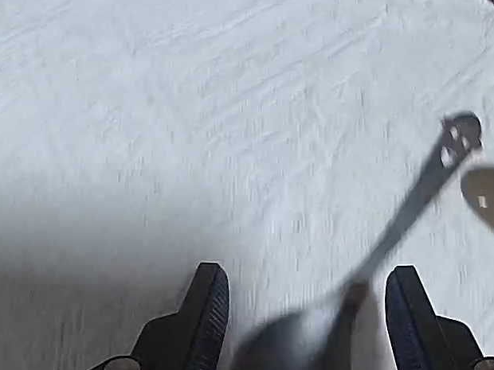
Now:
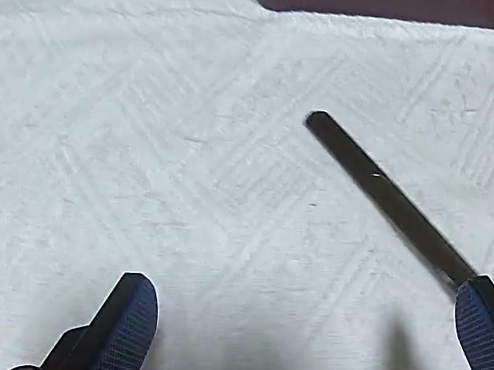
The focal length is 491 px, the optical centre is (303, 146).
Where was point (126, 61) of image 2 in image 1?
[362, 12]
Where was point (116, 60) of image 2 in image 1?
[351, 8]
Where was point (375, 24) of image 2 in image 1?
out of view
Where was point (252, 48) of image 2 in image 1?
[487, 40]
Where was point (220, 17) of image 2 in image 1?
out of view
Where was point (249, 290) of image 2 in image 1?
out of view
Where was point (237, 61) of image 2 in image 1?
[476, 50]
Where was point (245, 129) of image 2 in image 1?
out of view
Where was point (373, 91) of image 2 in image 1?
out of view
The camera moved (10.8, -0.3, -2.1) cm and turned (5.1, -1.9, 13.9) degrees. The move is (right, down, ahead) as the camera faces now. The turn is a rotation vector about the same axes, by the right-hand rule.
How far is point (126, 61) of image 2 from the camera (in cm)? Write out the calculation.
Same point in image 1: (362, 12)
Lens distortion: too large to triangulate
Estimated depth ≈ 23.0 cm
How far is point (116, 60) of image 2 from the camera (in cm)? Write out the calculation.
Same point in image 1: (351, 8)
Lens distortion: too large to triangulate
Estimated depth ≈ 22.9 cm
